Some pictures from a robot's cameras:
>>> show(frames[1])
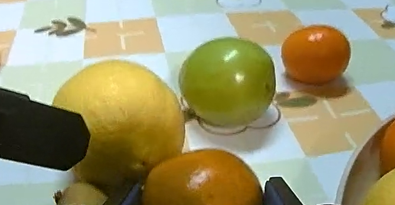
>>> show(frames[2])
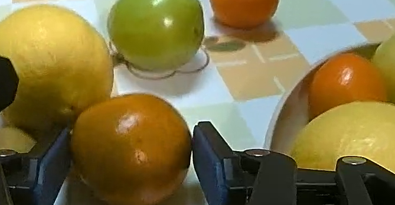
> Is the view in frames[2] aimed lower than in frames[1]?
yes
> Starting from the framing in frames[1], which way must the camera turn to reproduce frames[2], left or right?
right
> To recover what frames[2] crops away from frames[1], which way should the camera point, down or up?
up
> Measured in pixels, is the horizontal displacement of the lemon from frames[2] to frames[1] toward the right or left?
right
